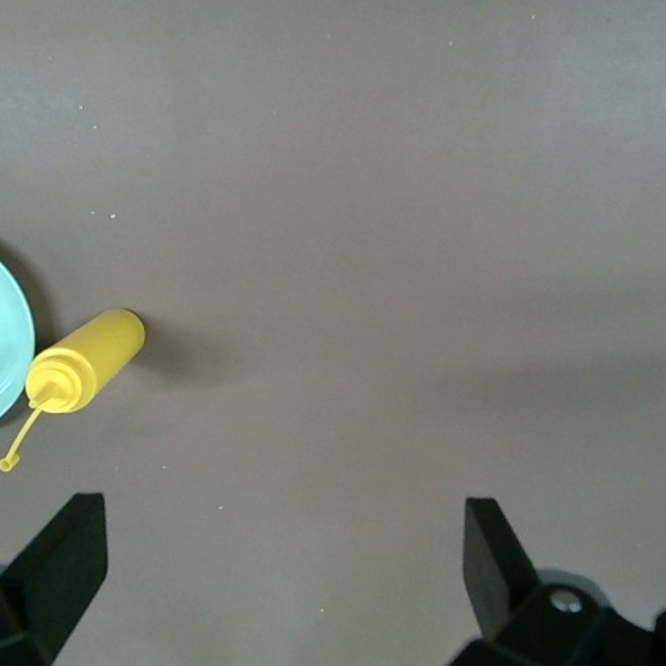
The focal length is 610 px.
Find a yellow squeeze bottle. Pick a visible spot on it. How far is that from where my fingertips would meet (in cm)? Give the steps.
Where the fingertips would meet: at (291, 511), depth ≈ 16.4 cm
Yellow squeeze bottle: at (71, 369), depth ≈ 41.3 cm
Forward = object depth - fingertip depth = 41.3 - 16.4 = 24.9 cm
Right of the fingertips ≈ -16.5 cm
Down from the fingertips ≈ -0.5 cm
Straight-line distance = √(forward² + right² + down²) = √(24.9² + (-16.5)² + (-0.5)²) = 29.9 cm
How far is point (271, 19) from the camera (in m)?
0.509
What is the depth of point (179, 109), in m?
0.522
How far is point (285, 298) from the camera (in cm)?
55.2
